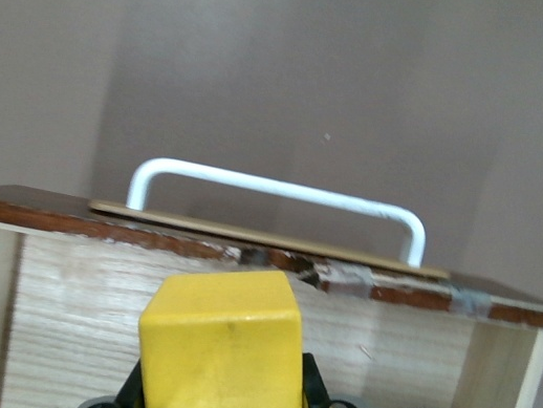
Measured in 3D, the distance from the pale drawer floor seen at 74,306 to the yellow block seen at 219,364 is 6 inches.
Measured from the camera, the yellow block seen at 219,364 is 5 inches away.
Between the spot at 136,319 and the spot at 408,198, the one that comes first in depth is the spot at 136,319.
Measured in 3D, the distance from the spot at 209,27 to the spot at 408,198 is 9 inches.
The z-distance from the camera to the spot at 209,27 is 14 inches.
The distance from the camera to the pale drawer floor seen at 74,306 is 10 inches.
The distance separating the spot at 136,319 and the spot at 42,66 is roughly 9 inches.
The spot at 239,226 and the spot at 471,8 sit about 11 inches from each other.
